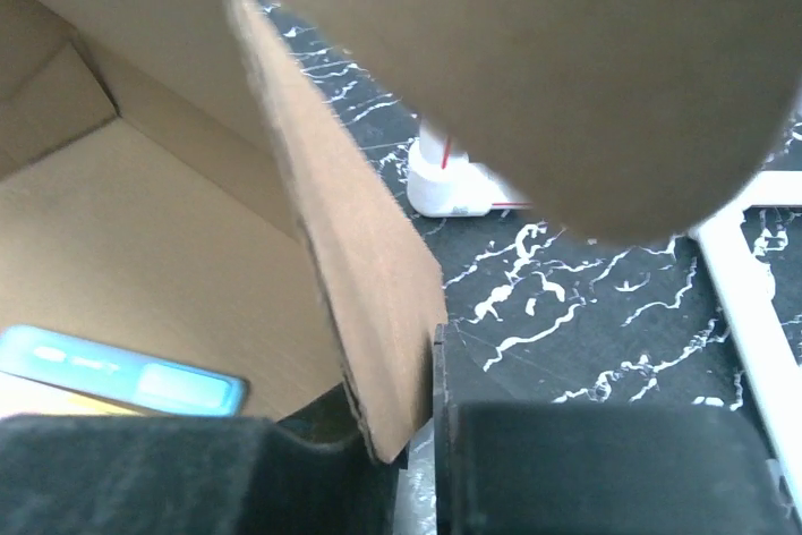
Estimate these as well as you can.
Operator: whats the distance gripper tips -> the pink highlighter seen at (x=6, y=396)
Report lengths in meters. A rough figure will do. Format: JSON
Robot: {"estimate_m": 0.21}
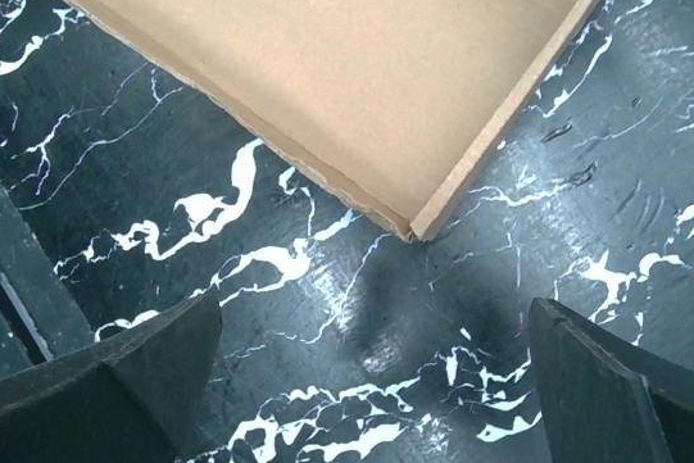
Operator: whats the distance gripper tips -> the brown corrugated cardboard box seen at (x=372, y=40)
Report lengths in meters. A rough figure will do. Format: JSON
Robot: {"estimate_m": 0.15}
